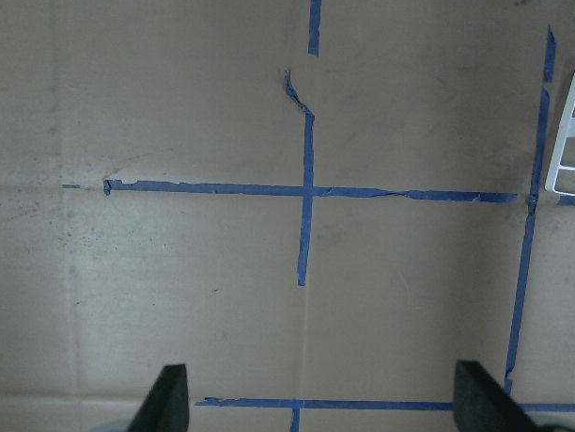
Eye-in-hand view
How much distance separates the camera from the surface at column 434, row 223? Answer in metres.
0.460 m
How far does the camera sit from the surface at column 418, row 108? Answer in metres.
0.439 m
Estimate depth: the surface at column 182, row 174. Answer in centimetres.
44.5 cm
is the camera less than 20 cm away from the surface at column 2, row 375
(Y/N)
N
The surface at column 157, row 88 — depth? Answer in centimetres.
42.9 cm
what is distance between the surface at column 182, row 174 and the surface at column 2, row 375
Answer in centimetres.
30.2 cm
